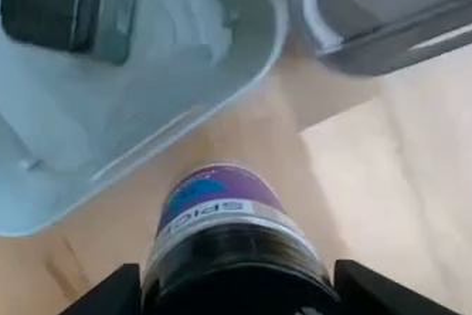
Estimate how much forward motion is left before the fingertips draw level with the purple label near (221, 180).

About 33 mm along the axis.

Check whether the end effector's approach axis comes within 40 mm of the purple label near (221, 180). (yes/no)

yes

